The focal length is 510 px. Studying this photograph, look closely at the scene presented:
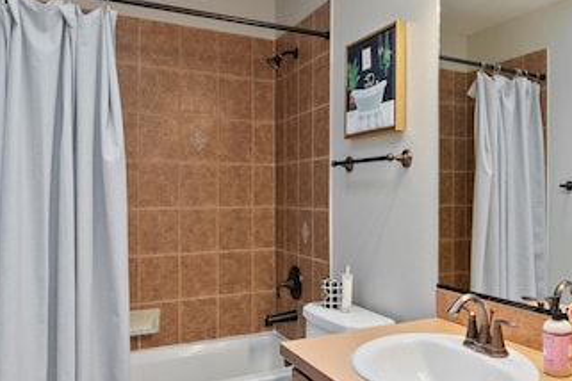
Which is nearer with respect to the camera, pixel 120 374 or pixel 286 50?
pixel 120 374

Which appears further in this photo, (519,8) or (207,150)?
(207,150)

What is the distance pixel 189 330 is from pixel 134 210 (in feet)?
2.36

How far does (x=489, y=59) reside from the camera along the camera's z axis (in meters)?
1.50

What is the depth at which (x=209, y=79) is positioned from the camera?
3.05m

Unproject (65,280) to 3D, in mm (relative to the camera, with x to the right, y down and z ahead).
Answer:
(-829, 352, 2186)

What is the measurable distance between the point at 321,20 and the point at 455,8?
1.05 m

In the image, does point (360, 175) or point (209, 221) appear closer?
point (360, 175)

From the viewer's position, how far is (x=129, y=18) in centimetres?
292

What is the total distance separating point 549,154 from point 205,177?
210 cm

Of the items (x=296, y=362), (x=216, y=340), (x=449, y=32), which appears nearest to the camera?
(x=296, y=362)

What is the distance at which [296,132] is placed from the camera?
2855mm

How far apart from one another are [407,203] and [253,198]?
1.43 m

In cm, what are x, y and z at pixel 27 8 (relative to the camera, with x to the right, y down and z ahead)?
(-99, -73, 227)

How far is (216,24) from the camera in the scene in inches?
121

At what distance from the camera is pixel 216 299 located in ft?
9.93

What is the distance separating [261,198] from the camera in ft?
10.3

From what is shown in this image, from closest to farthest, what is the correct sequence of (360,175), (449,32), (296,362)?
(296,362)
(449,32)
(360,175)

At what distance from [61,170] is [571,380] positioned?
1983 mm

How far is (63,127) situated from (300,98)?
3.73ft

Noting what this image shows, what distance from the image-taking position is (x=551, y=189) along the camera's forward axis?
127cm

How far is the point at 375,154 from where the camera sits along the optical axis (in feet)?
6.76

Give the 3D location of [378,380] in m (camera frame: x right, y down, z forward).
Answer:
(0.21, 0.42, 1.11)
